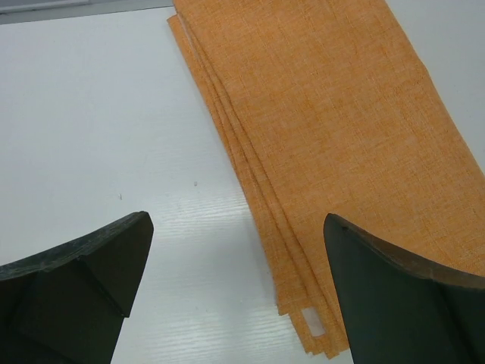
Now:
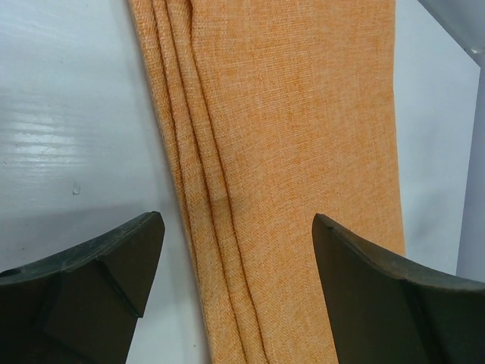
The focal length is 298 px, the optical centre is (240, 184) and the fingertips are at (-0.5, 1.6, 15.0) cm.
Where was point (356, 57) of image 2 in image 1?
[365, 67]
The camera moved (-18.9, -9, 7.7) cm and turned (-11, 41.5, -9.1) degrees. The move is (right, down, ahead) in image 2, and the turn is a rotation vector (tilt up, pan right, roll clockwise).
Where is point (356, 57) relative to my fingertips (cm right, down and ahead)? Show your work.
Match in image 1: (365, 67)
Lens distortion: small
Corrected for the turn = (365, 67) rotated by (11, -41.5, 9.1) degrees = (163, 6)
Parallax in x = 163 − 356 = -193 px
Pixels from centre = 163 − 240 = -77 px
Depth = (focal length × move right − pixels from centre × move ahead) / parallax = (298 × (-18.9) − (-77) × 7.7) / (-193) = (-5632.2 − (-592.9)) / (-193) = -5039.3 / (-193) = 26.1 cm
Right of the camera ≈ 10.4 cm
Down from the camera ≈ -11.3 cm
From the fingertips = (right, down, depth) − fingertips = (10.4, -11.3, 26.1) − (-0.5, 1.6, 15.0) = (10.9, -12.9, 11.1) cm
Between the fingers? no
